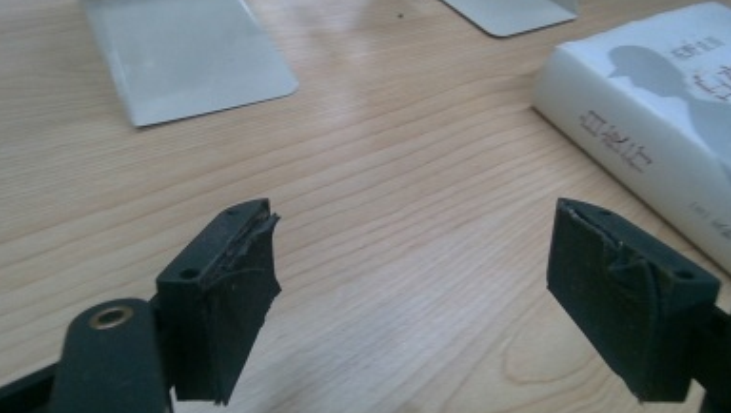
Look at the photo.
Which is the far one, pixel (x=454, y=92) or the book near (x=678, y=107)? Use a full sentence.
Given pixel (x=454, y=92) and the book near (x=678, y=107), the farther one from the lens is pixel (x=454, y=92).
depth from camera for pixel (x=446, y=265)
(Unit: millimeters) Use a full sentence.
Pixel (x=446, y=265) lies at roughly 165 mm from the camera.
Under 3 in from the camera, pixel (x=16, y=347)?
No
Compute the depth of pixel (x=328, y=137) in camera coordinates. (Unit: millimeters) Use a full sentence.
Pixel (x=328, y=137) appears at a camera distance of 203 mm.
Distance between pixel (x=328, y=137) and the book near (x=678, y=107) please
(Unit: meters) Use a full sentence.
The real-world distance between pixel (x=328, y=137) and the book near (x=678, y=107) is approximately 0.158 m.
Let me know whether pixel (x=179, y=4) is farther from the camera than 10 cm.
Yes
